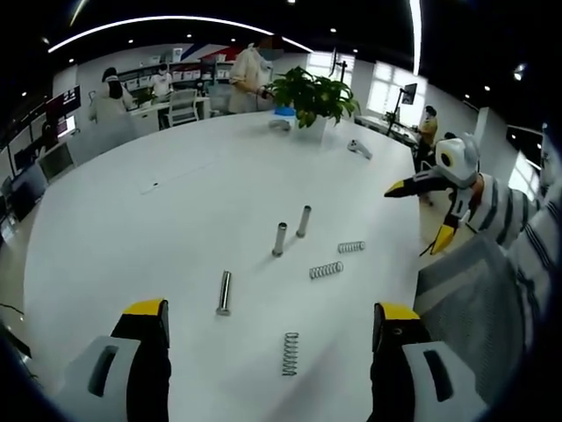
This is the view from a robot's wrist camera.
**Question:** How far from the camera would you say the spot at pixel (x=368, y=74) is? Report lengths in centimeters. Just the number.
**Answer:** 349.6

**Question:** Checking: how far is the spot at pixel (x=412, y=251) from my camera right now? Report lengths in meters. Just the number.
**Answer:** 0.312

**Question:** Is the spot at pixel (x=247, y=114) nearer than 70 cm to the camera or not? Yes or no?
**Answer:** no

